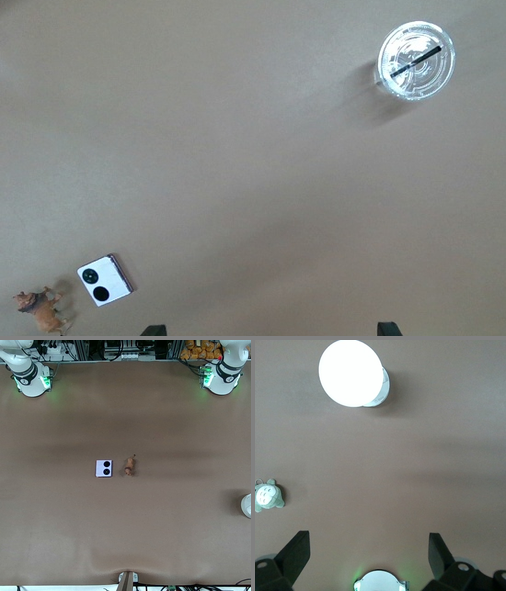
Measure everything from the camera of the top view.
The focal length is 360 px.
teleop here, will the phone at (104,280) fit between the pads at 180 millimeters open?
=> yes
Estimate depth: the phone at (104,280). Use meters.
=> approximately 0.671 meters
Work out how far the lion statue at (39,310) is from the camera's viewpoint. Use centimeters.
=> approximately 68.0 centimeters
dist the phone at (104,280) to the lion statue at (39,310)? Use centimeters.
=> approximately 14.5 centimeters
